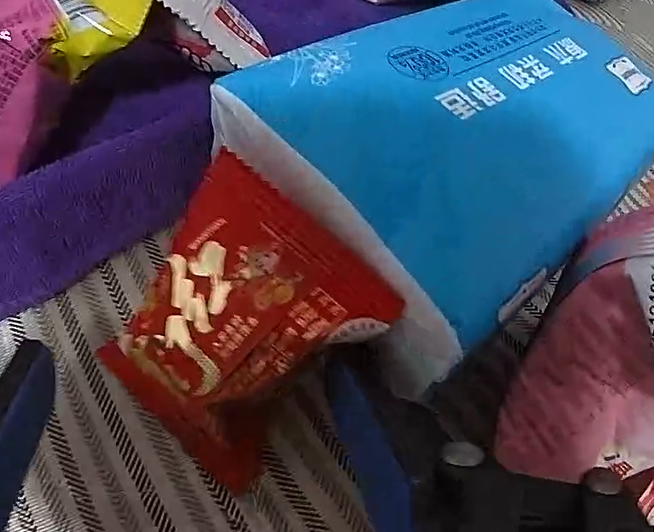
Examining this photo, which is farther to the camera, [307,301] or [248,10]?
[248,10]

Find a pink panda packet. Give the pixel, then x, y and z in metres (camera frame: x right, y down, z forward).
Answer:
[629,357], at (0.063, 0.019, 0.093)

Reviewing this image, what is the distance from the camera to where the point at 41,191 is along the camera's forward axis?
11.6 centimetres

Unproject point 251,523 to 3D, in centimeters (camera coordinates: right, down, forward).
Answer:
(-1.5, 6.2, 11.6)

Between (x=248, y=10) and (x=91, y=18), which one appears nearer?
(x=91, y=18)

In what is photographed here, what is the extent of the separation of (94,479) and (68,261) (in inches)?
2.39

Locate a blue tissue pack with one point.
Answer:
[458, 152]

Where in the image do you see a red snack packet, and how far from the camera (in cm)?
(244,315), 10.3 cm

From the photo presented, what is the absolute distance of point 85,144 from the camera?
0.166m

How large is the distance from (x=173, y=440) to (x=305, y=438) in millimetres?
33

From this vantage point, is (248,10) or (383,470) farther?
(248,10)

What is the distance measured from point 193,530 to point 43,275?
0.080m

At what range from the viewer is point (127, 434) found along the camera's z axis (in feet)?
0.401

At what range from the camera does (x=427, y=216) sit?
0.334 ft

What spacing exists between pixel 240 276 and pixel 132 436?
55 millimetres

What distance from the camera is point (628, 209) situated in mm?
200

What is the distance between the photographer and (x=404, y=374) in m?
0.107

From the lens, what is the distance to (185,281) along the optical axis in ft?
0.348

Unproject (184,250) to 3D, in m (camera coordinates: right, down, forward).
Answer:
(-0.029, -0.003, 0.106)

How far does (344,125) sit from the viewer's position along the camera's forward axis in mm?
111
